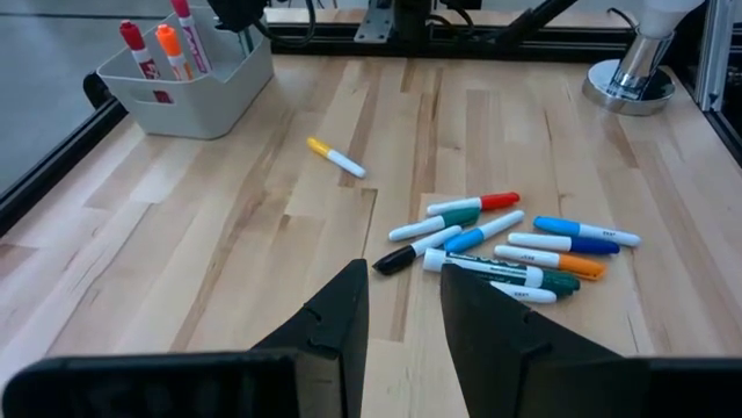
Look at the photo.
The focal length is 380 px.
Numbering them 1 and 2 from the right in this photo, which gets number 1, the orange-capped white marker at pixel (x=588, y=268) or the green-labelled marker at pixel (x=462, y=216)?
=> the orange-capped white marker
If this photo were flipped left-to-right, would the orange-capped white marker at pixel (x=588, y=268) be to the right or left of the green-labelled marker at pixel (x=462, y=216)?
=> left
